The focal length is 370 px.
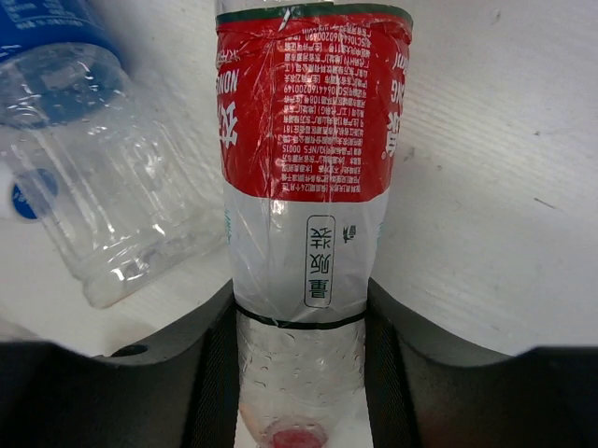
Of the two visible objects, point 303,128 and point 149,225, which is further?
point 149,225

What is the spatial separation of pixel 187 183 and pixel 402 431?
6.00 inches

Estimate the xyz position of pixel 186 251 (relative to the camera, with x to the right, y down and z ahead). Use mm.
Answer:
(-64, 12, 196)

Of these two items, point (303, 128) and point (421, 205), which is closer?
point (303, 128)

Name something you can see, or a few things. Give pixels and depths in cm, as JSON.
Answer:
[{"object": "red-labelled bottle", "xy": [313, 140], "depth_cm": 9.0}]

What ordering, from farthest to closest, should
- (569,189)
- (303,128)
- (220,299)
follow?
(569,189)
(220,299)
(303,128)

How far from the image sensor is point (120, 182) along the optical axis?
194mm

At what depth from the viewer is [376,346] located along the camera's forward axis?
101 mm

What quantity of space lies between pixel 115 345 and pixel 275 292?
0.165 meters

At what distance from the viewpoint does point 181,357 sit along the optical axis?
6.6cm

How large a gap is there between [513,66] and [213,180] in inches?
5.61

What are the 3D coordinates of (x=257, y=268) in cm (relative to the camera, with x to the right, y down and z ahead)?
(-1.4, 1.1, 10.2)

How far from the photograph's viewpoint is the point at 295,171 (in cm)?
9.2

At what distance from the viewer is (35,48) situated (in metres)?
0.149

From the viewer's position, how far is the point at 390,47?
3.50 inches

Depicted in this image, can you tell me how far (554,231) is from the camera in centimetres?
16.0

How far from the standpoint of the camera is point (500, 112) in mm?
154

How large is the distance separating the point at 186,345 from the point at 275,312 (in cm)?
3.3
